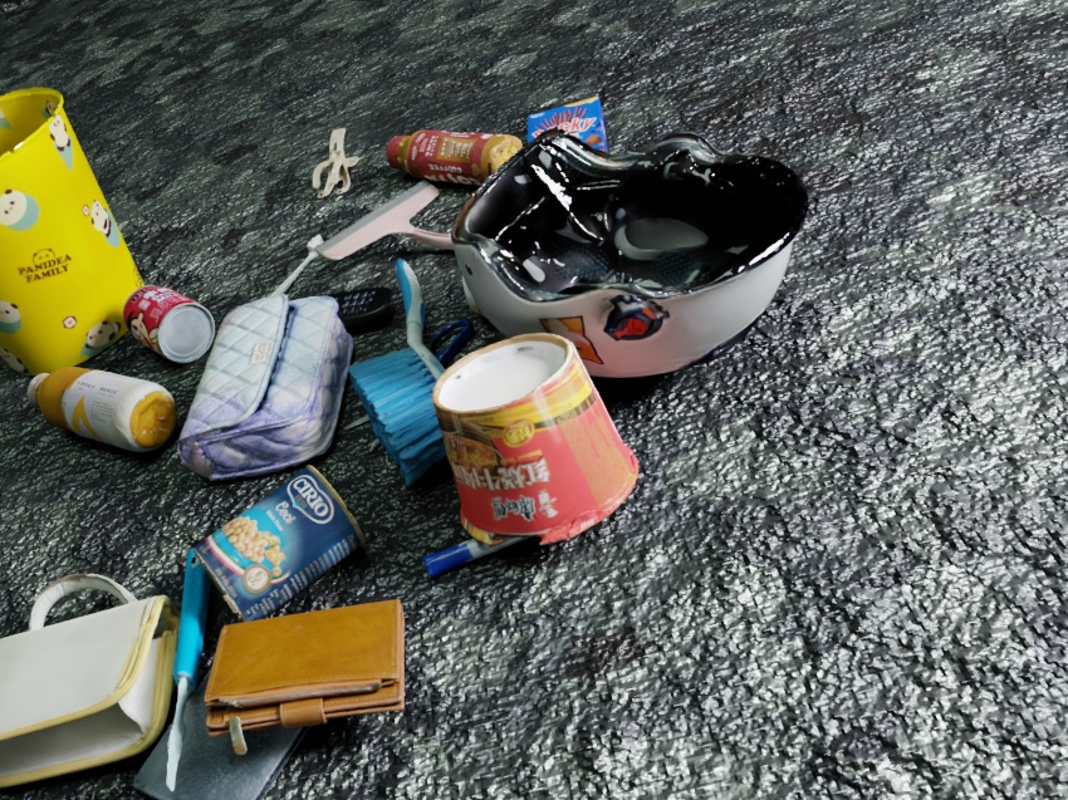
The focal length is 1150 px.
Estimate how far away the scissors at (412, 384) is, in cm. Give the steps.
Edge pixels: (349, 378), (475, 324)
Actual size across the line of sight ≈ 12.3 cm
Apparent size = √((475 - 349)² + (378 - 324)²) = 137 px
Distance from the camera = focal length × actual size / apparent size = 1150 × 12.3 / 137 = 103.2 cm
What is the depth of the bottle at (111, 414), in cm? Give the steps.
Edge pixels: (28, 388), (175, 424)
Actual size across the line of sight ≈ 15.0 cm
Apparent size = √((175 - 28)² + (424 - 388)²) = 151 px
Distance from the camera = focal length × actual size / apparent size = 1150 × 15.0 / 151 = 114.2 cm
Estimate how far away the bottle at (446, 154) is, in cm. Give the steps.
Edge pixels: (387, 144), (518, 151)
Actual size across the line of sight ≈ 15.0 cm
Apparent size = √((518 - 387)² + (151 - 144)²) = 131 px
Distance from the camera = focal length × actual size / apparent size = 1150 × 15.0 / 131 = 131.7 cm
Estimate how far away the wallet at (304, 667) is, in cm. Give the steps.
Edge pixels: (204, 695), (404, 663)
Actual size across the line of sight ≈ 13.6 cm
Apparent size = √((404 - 204)² + (695 - 663)²) = 203 px
Distance from the camera = focal length × actual size / apparent size = 1150 × 13.6 / 203 = 77.0 cm
